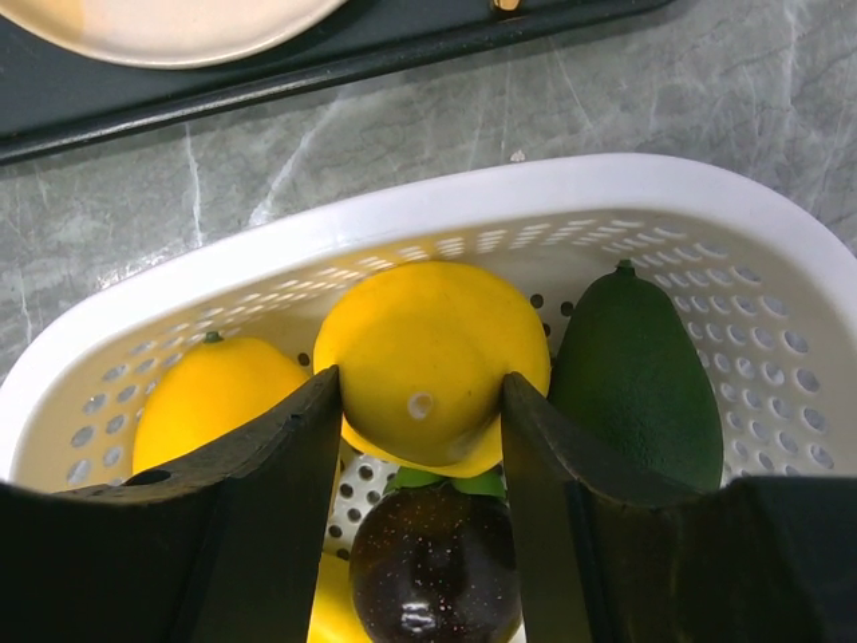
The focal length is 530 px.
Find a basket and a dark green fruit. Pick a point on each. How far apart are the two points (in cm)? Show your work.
Basket: at (754, 273), depth: about 13.1 cm
Dark green fruit: at (630, 378), depth: about 16.3 cm
Difference across the image: about 3.6 cm
Depth difference = 16.3 - 13.1 = 3.2 cm
Straight-line distance = sqrt(difference across the image^2 + depth difference^2) = sqrt(3.6^2 + 3.2^2) = 4.8 cm
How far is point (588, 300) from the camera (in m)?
0.182
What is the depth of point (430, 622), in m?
0.172
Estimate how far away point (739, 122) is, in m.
0.192
